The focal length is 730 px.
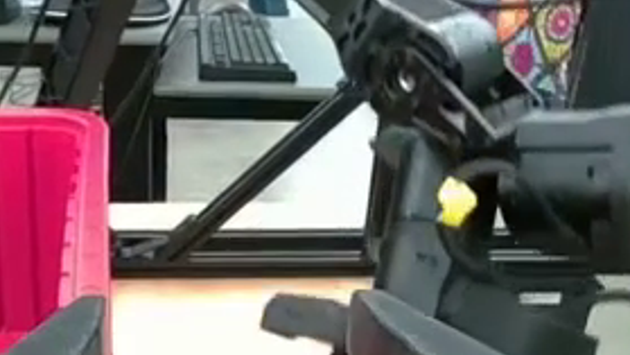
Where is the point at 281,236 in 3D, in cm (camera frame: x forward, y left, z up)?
(78.7, 3.9, -6.2)

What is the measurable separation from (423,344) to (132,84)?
1.092m

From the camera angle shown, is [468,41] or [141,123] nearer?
[468,41]

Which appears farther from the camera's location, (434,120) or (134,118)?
(134,118)

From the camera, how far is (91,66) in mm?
608

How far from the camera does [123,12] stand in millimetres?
581

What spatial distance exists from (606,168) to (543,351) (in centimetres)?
9.0

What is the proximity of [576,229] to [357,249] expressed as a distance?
0.429m

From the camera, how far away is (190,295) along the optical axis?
70.5 centimetres

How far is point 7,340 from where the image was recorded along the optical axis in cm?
55.9

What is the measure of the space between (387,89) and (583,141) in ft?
0.320

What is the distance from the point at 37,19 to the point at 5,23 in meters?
0.064

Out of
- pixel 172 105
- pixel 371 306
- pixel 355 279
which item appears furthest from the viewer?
pixel 172 105

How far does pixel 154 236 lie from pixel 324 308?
0.436 meters

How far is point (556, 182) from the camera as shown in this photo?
14.84 inches

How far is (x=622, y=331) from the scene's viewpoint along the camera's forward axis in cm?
244.9

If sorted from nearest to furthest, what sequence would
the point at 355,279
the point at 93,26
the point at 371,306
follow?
the point at 371,306 → the point at 93,26 → the point at 355,279

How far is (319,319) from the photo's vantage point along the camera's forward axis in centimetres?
35.3

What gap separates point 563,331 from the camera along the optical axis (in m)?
0.374

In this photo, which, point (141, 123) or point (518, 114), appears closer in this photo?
point (518, 114)

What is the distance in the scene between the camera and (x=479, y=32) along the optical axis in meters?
0.426

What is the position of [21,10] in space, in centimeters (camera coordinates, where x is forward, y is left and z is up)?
(113.1, 47.7, 27.5)

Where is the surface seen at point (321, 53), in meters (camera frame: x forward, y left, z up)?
(1.338, -0.006, 0.221)
